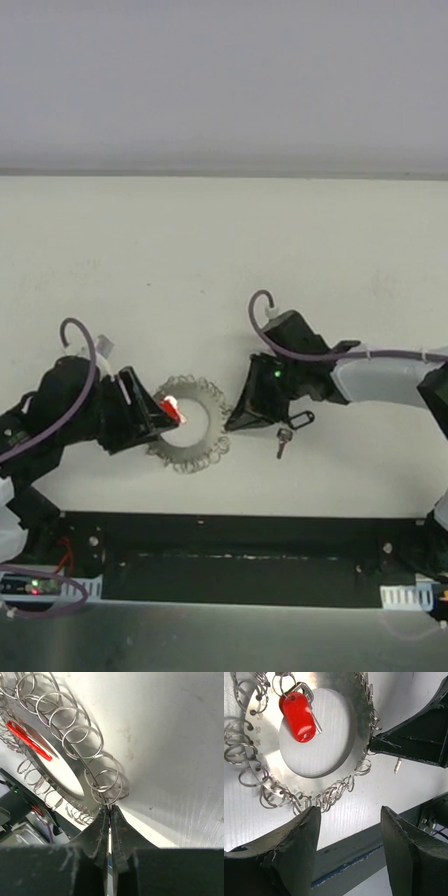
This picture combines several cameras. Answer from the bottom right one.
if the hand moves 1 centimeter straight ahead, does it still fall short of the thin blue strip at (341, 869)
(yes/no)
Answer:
Yes
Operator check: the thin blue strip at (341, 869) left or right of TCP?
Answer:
left
